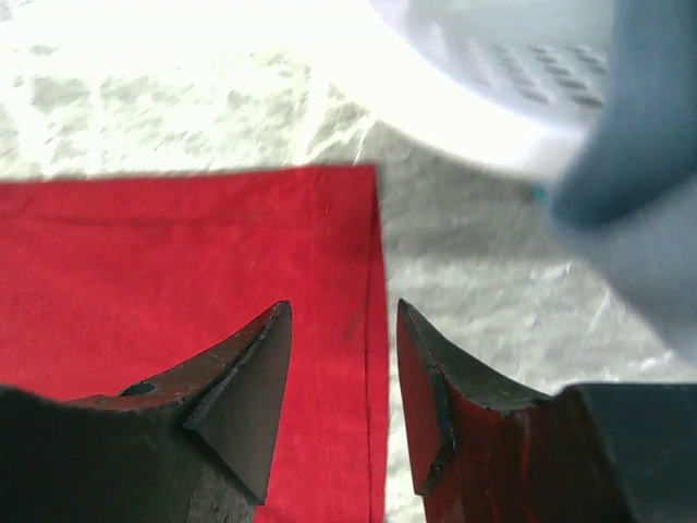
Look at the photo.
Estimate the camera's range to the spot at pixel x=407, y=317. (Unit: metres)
0.126 metres
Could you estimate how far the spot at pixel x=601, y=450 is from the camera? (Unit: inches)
1.2 inches
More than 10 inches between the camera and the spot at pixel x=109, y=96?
no
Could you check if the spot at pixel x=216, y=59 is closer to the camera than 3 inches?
no
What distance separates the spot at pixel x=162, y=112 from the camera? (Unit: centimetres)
15.6 centimetres
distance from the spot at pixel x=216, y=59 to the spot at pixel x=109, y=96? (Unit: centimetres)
4.3 centimetres
